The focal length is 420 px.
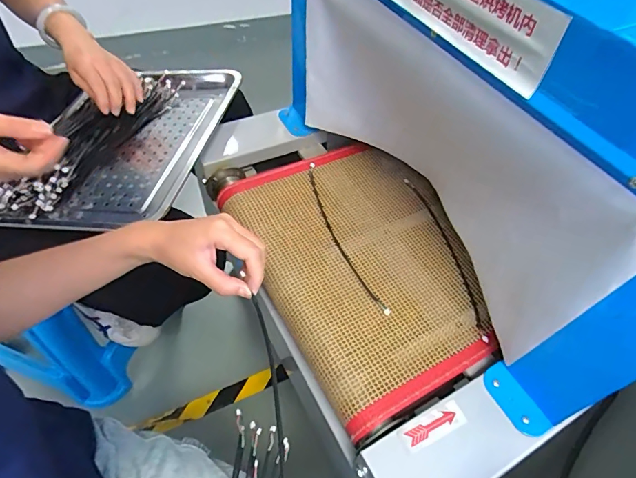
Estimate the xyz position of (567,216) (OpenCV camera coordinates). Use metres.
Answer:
(0.202, -0.018, 0.327)

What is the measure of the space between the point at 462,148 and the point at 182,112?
1.642 feet

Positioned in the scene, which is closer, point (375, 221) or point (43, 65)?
point (375, 221)

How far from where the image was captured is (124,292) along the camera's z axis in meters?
0.724

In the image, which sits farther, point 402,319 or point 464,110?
point 402,319

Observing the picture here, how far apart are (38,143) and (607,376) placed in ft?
1.934

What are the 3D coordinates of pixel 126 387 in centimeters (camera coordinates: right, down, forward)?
(-44.2, 34.4, 99.5)

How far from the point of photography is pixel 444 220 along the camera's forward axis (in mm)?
599

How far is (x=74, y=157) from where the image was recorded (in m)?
0.642

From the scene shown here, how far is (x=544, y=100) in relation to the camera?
298 millimetres

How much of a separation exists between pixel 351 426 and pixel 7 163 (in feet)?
1.465

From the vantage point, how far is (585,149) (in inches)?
11.00

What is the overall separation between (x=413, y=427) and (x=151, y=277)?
18.92 inches

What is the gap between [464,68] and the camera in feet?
1.172

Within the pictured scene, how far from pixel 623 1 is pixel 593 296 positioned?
0.264m

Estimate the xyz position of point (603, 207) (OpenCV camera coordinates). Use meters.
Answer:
(0.206, -0.022, 0.289)

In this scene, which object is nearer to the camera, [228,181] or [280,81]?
[228,181]

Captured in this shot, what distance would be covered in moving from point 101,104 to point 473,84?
22.09 inches

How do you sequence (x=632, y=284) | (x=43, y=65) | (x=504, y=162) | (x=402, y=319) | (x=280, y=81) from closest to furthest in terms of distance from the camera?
(x=632, y=284)
(x=504, y=162)
(x=402, y=319)
(x=43, y=65)
(x=280, y=81)

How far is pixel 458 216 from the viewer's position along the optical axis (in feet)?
1.629

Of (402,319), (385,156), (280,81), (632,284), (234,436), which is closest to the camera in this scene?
(632,284)

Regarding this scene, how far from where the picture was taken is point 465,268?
0.560 m

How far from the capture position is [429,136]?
0.460 meters
